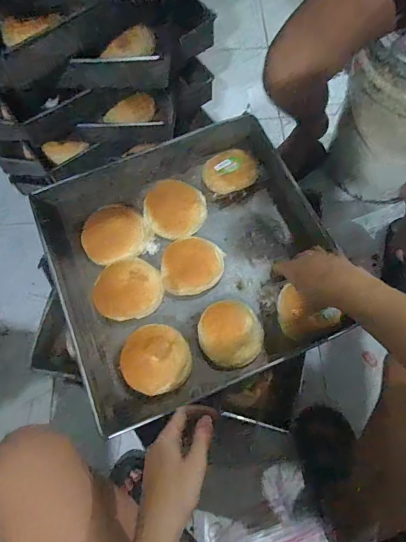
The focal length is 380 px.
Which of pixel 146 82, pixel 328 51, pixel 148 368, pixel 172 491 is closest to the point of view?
pixel 172 491

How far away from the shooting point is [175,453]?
38.4 cm

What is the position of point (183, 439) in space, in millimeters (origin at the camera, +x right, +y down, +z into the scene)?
(-20, 175, 395)

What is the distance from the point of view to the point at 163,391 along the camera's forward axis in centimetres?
52.4

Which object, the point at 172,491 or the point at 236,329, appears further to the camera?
the point at 236,329

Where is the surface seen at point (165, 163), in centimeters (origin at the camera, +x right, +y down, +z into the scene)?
(-6.6, -19.0, 67.0)

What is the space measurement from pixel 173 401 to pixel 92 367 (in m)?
0.128

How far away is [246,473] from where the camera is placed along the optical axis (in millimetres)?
756

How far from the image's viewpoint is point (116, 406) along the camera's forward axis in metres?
0.547

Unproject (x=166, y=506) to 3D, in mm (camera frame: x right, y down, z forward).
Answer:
(-33, 212, 343)

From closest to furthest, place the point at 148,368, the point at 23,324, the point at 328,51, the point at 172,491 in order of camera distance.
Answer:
the point at 172,491 < the point at 148,368 < the point at 328,51 < the point at 23,324

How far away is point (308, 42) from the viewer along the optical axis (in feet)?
1.858

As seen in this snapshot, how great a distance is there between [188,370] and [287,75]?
0.474m

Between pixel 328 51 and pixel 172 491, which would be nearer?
pixel 172 491

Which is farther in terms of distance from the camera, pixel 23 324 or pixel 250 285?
pixel 23 324

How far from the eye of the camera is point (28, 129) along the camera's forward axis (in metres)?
0.700

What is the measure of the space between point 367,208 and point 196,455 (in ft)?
2.702

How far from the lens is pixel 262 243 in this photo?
640 mm

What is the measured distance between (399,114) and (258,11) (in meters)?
0.787

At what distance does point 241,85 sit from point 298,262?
83.4 centimetres

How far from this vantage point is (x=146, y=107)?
70.2cm

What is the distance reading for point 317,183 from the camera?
99.9 cm

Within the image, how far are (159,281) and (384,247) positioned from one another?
1.992 feet
